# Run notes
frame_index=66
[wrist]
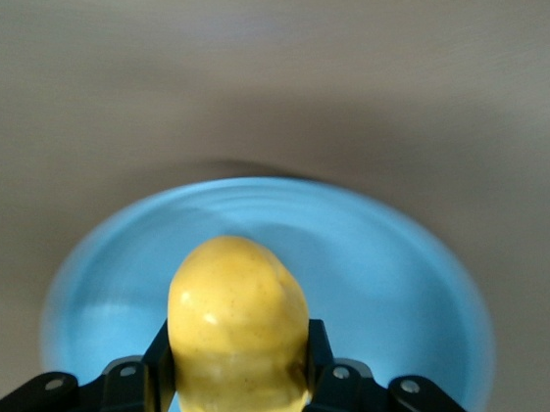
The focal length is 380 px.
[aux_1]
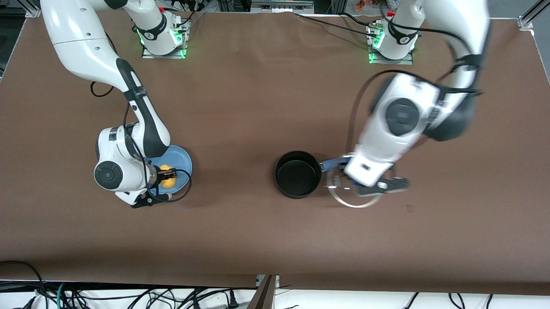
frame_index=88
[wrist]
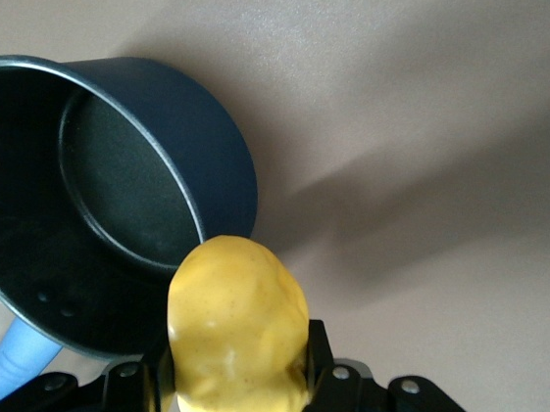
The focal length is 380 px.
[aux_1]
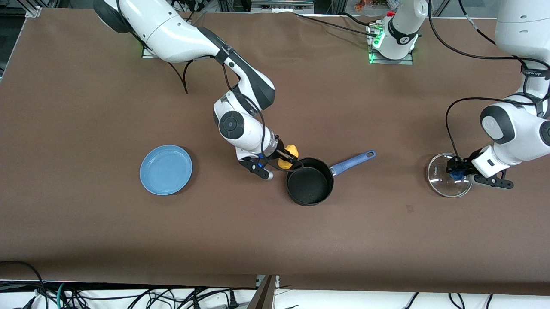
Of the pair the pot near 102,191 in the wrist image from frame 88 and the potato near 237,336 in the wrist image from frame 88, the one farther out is the pot.
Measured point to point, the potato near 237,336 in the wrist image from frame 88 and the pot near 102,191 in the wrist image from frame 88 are 7.4 inches apart.
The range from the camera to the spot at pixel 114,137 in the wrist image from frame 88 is 9.9 inches.
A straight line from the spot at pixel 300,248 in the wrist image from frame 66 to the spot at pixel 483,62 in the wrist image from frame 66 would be 4.3 inches long.
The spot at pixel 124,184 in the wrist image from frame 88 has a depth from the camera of 10.4 inches.
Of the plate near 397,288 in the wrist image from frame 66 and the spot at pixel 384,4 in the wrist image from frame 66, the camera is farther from the plate near 397,288 in the wrist image from frame 66.
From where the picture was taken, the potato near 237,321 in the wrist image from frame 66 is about 5.0 inches away.
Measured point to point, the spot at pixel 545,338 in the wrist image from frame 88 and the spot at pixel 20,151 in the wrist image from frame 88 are 13.6 inches apart.
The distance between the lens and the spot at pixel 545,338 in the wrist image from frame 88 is 9.0 inches.
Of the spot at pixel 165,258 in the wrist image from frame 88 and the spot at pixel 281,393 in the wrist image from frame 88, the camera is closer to the spot at pixel 281,393 in the wrist image from frame 88.
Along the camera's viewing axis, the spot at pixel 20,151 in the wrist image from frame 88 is 9.5 inches out.
